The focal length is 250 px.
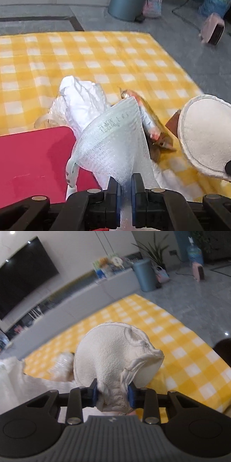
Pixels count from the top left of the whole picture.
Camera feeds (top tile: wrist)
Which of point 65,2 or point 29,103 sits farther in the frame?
point 65,2

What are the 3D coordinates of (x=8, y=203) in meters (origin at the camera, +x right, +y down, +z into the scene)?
(-0.090, 0.072, 0.190)

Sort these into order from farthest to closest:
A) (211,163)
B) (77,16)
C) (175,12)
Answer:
(175,12) > (77,16) > (211,163)

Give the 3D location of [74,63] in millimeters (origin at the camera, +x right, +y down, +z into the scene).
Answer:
(-89, -112, 540)

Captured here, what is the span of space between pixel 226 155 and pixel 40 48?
0.449m

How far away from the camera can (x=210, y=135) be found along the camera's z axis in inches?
11.81

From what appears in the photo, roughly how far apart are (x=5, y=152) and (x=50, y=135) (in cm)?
4.9

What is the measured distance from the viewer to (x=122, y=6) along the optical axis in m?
1.705

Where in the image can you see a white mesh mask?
[113,140]

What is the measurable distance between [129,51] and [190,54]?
3.884 feet

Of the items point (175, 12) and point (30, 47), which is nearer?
point (30, 47)

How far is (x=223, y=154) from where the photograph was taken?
0.291 m

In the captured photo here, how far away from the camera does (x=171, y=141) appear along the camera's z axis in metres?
0.429

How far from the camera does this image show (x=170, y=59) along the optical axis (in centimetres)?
67.8

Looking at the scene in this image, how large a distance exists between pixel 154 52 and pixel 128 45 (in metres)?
0.075

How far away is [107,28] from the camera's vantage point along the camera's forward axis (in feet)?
5.259

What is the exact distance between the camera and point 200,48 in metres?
1.820

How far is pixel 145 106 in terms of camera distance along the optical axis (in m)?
0.417
